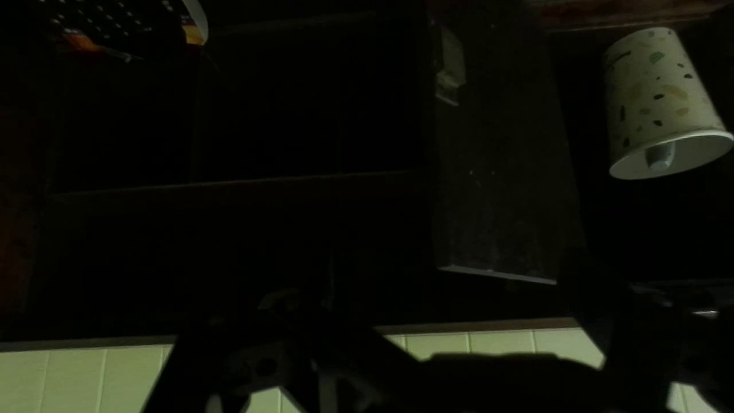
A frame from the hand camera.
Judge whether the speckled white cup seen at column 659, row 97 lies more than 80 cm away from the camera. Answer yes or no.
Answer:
No
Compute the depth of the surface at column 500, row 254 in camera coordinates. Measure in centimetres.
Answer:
21.2 cm
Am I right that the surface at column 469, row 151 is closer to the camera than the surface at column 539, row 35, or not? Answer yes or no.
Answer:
Yes
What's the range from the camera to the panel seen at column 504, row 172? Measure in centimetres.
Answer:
23.7 cm
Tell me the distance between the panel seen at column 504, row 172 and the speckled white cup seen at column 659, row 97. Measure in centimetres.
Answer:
19.0 cm
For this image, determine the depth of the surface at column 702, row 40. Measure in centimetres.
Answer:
35.6 cm
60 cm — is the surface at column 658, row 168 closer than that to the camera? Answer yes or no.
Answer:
Yes
